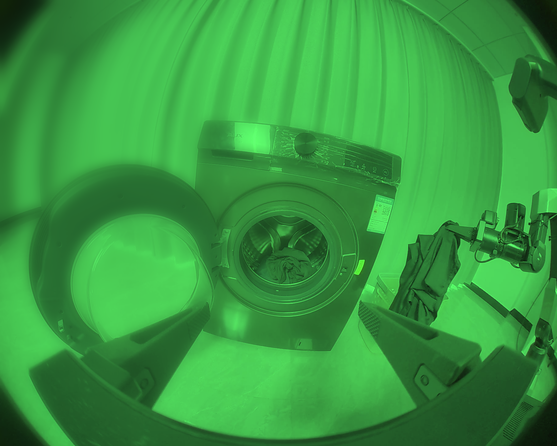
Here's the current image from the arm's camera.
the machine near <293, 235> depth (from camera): 749 mm
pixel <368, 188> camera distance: 405 mm
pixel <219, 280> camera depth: 507 mm
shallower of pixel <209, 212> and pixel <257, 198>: Pixel <209, 212>
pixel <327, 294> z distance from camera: 508 mm
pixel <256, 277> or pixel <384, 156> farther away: Pixel <256, 277>
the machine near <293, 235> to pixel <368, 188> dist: 421 mm
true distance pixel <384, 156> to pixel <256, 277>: 587 mm
